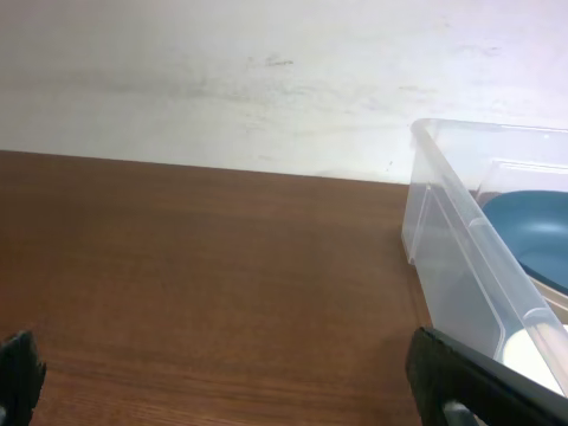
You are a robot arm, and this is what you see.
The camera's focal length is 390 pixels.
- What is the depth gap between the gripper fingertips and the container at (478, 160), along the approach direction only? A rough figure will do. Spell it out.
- Three hundred thirty-eight millimetres
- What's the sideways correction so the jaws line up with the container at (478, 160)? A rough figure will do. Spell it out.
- Two hundred seventy-nine millimetres to the right
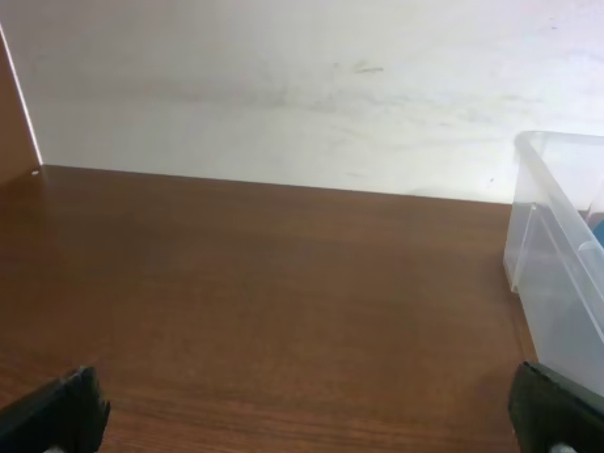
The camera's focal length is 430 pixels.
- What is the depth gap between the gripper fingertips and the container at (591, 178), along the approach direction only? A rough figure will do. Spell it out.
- Three hundred thirty-eight millimetres
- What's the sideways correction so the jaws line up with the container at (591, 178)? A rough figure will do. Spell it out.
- Two hundred eighty-two millimetres to the right
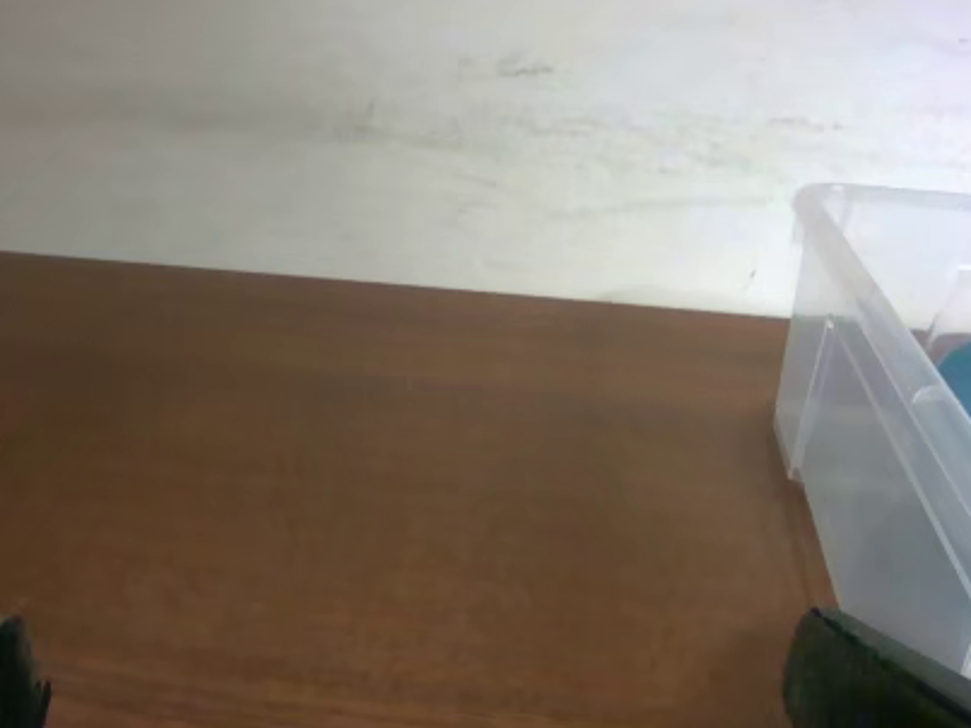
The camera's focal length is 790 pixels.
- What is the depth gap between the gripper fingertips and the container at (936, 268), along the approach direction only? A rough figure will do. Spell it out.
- Three hundred thirty-eight millimetres
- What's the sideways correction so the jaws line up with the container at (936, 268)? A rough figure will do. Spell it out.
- Two hundred eighty-one millimetres to the right
